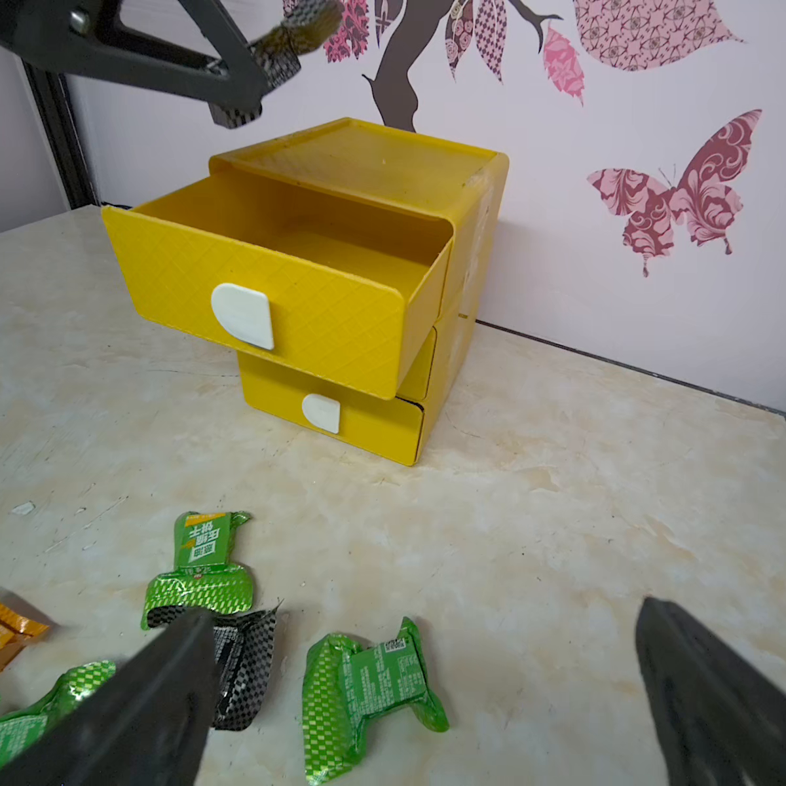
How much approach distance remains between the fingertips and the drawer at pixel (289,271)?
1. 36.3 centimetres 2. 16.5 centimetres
2
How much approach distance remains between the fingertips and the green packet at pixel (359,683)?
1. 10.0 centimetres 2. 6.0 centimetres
1
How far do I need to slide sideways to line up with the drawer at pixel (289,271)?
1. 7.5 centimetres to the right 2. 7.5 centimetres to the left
2
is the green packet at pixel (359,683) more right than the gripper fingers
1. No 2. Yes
1
